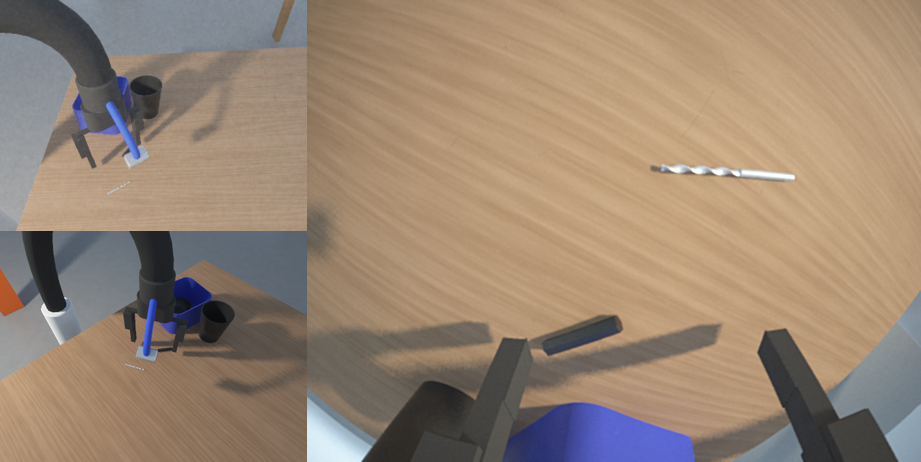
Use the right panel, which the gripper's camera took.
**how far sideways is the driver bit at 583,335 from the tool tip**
29 mm to the left

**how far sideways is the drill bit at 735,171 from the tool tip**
29 mm to the right

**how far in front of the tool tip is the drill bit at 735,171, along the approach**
13 mm

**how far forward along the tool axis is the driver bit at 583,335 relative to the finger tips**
10 mm

